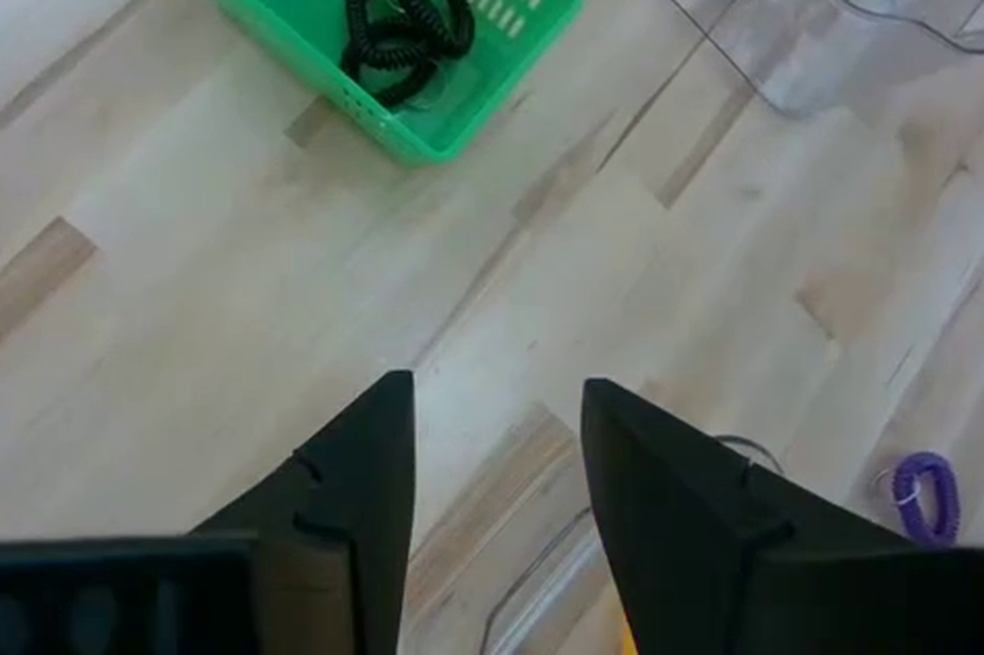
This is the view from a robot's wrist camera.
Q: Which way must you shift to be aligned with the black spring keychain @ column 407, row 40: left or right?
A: Left!
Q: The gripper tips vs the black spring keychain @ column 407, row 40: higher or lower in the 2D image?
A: In the 2D image, the gripper tips appear lower than the black spring keychain @ column 407, row 40.
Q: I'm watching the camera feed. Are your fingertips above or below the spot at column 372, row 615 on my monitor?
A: In the photo, the fingertips are above the spot at column 372, row 615.
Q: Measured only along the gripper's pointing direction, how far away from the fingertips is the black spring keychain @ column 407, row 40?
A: Roughly 26.9 cm ahead of the tips.
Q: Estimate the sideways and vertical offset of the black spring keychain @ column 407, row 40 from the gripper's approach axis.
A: Move 3.2 cm left and 5.7 cm up.
